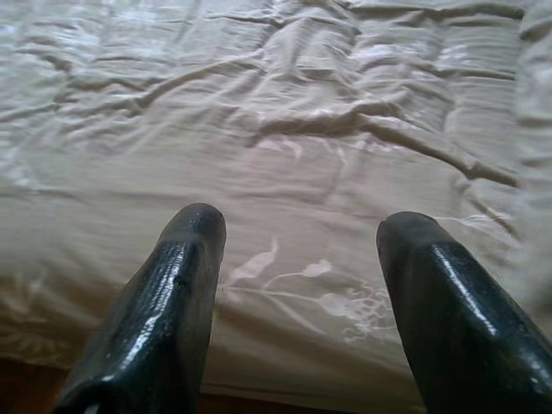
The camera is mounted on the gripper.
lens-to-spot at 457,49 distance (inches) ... 21.9
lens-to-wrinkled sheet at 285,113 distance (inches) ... 18.2
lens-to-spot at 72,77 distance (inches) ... 20.3
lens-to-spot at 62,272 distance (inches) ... 13.9
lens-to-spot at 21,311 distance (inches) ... 14.1
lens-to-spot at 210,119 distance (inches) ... 18.2
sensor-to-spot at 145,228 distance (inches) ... 14.7
